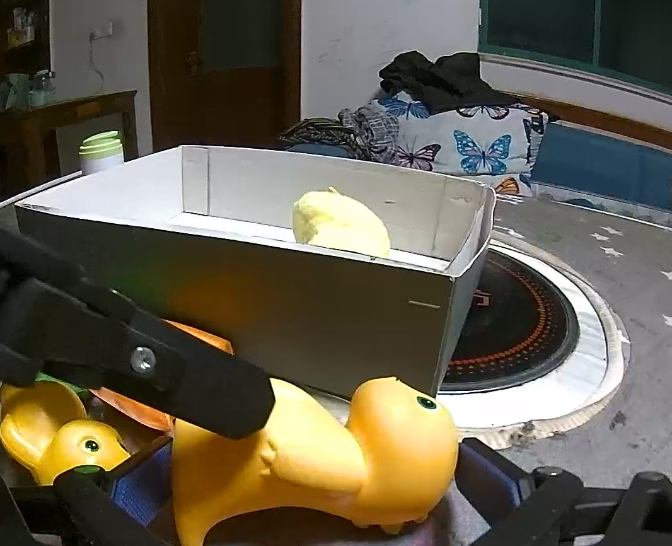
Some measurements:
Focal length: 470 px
- closest to cam between the large orange rubber duck at column 311, row 454 and the white cardboard box at column 318, row 297? Format: JSON
- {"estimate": "large orange rubber duck"}
- Which is further off, the spot at column 275, row 69 or the small yellow duck at column 65, row 435? Format: JSON
- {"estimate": "spot at column 275, row 69"}
- Checking: how far is the spot at column 444, row 86 from my camera right now? Use centimeters. Format: JSON
- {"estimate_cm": 167.3}
- From the camera's point of view, is the spot at column 246, row 309 or the spot at column 303, row 31 farther away? Format: JSON
- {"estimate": "spot at column 303, row 31"}
- Tell me by how much the spot at column 411, row 3 is farther from the camera than the spot at column 161, row 362. Use centimeters. Format: JSON
- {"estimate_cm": 173.3}
- I want to know how far the spot at column 215, row 14 is from the small yellow duck at column 65, row 435. Use centimeters. Format: JSON
- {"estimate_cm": 268.5}
- Report the depth value at the spot at column 215, row 14. Use centimeters. Format: JSON
- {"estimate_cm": 227.9}
